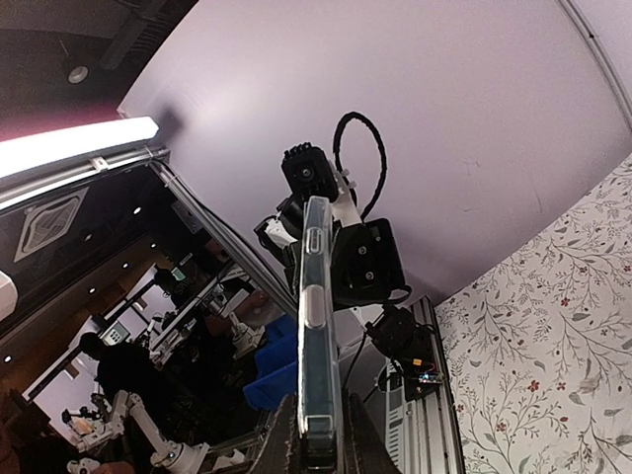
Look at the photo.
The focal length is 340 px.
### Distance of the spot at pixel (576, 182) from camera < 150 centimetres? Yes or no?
yes

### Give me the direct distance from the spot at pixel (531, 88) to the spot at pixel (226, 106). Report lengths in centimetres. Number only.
70.5

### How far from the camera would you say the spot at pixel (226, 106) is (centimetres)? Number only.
72.8

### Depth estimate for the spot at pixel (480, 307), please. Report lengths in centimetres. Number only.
62.9

